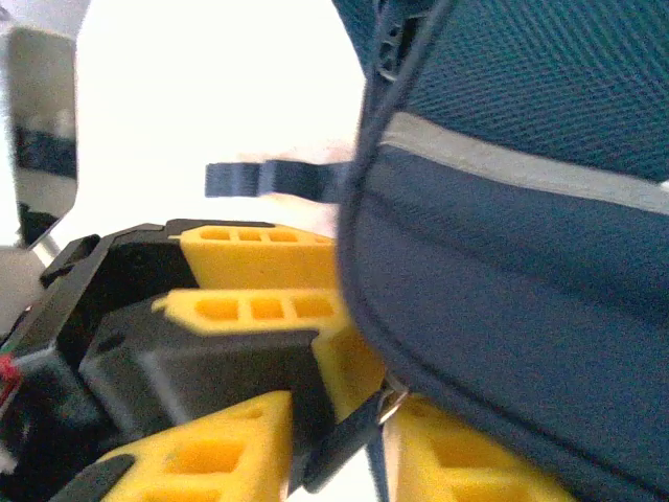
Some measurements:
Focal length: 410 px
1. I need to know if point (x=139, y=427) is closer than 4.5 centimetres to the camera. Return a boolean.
False
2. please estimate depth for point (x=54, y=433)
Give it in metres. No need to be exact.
Approx. 0.09 metres
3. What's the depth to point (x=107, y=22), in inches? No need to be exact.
Approx. 15 inches
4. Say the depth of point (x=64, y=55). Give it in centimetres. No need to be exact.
Approx. 10 centimetres
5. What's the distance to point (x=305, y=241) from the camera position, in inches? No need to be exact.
Approx. 6 inches
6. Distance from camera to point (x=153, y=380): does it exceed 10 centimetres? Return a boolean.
False
